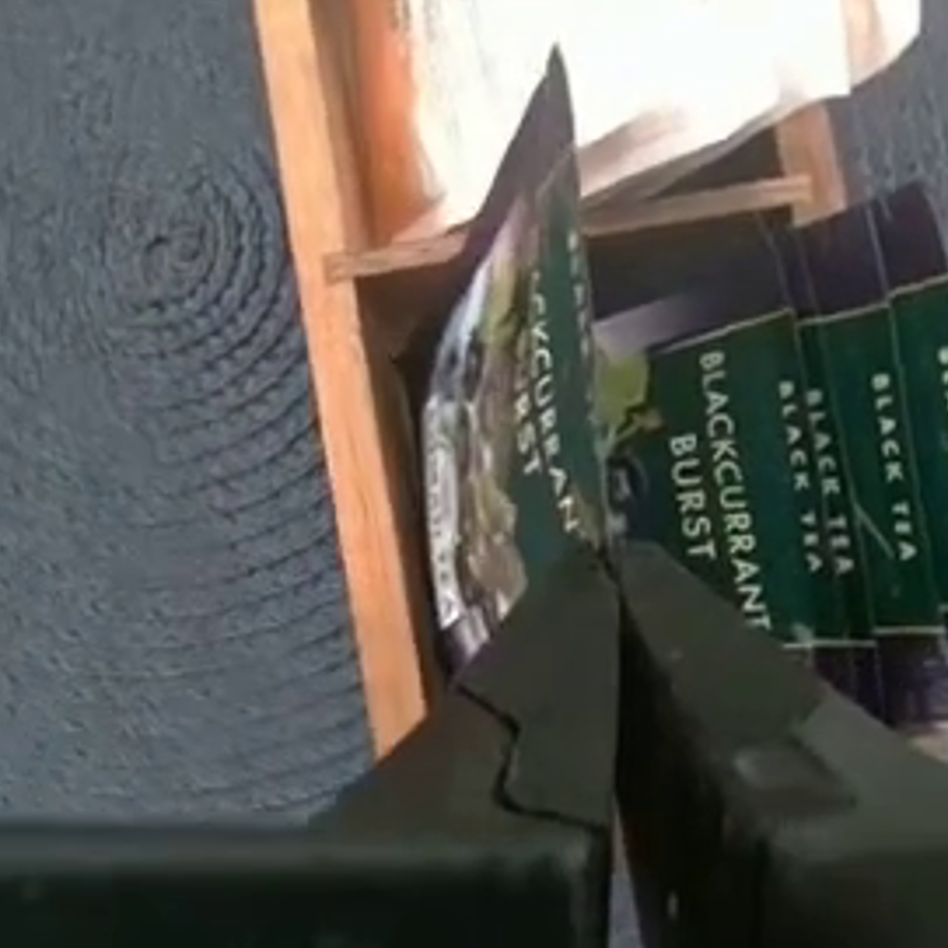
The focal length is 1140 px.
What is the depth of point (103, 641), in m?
0.21
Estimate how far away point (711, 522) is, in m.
0.14
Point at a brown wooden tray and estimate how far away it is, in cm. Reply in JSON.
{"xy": [400, 278], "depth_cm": 16.4}
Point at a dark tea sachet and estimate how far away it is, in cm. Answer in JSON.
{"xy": [834, 246], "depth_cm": 14.3}
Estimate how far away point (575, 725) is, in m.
0.07
